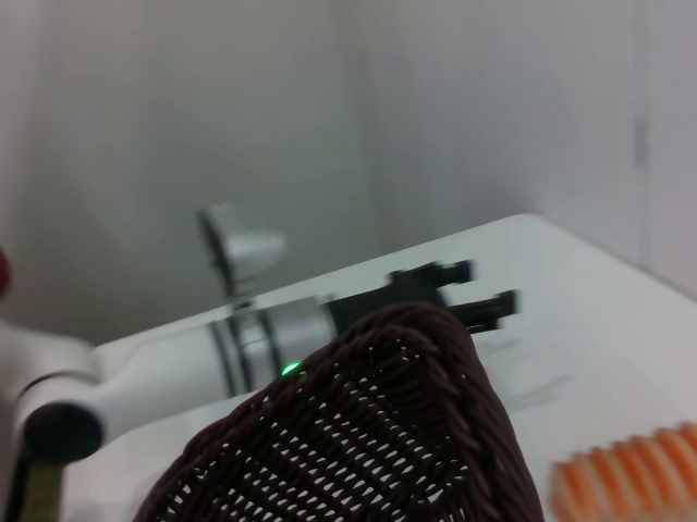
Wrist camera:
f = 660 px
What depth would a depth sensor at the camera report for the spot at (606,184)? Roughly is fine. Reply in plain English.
Roughly 0.79 metres from the viewpoint.

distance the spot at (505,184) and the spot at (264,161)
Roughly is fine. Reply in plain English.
roughly 0.36 metres

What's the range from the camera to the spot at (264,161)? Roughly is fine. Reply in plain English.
0.98 metres.

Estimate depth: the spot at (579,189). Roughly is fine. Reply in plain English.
Roughly 0.83 metres.

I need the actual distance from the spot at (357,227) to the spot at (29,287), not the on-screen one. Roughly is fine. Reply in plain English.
Straight line: 0.49 metres.

